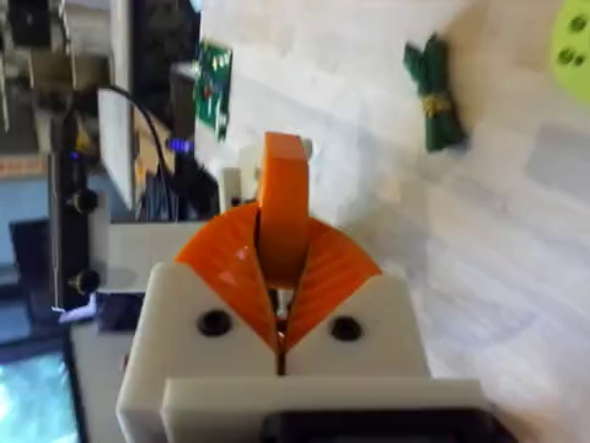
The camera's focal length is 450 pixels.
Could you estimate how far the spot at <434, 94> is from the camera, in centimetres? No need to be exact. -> 38 cm
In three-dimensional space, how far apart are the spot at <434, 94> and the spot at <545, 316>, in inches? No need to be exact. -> 8 in
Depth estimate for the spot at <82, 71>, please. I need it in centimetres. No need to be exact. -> 202 cm
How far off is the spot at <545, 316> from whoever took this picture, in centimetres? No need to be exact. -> 34 cm
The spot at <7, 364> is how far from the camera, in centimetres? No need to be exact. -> 274 cm
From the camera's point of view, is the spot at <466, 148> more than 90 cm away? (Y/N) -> N
